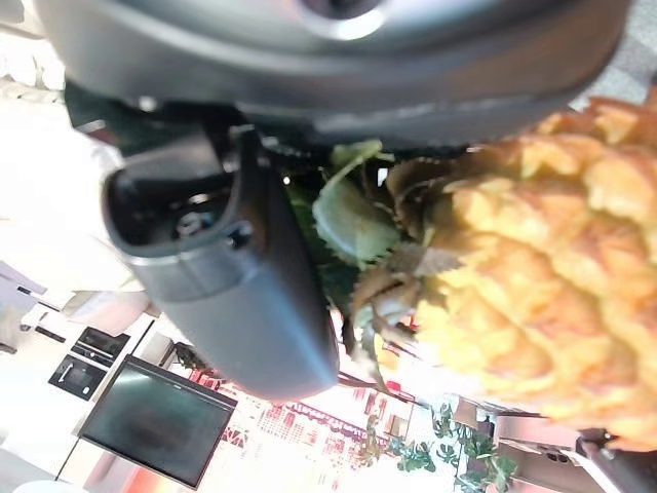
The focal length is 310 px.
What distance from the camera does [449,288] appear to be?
0.282ft

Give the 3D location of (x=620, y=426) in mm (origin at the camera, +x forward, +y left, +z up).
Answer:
(85, -84, -49)

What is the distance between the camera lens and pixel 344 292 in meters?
0.099

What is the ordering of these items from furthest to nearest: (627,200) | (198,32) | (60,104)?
(60,104)
(627,200)
(198,32)

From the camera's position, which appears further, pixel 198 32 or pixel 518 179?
pixel 518 179

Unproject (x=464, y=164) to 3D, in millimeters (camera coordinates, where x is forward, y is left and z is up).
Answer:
(86, -39, 25)

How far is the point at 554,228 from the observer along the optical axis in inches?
2.88

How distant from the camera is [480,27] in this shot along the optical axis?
0.121 feet

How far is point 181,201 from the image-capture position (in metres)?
0.059

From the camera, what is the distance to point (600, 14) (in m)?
0.038

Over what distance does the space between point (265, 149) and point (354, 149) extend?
1.8 centimetres

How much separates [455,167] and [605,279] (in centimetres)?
4.4

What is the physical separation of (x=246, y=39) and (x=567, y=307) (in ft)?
0.282

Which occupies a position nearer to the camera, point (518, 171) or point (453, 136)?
point (453, 136)

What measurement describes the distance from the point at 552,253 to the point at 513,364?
31mm

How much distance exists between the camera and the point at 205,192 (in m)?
0.058

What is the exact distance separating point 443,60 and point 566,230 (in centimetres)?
5.7

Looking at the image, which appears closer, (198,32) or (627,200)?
(198,32)

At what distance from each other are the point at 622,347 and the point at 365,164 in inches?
3.01

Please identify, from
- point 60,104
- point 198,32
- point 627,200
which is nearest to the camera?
point 198,32

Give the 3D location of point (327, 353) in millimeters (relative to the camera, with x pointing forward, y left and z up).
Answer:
(87, -1, -28)

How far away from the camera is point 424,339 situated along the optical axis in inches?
3.75

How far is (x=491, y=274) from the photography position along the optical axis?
0.078 meters
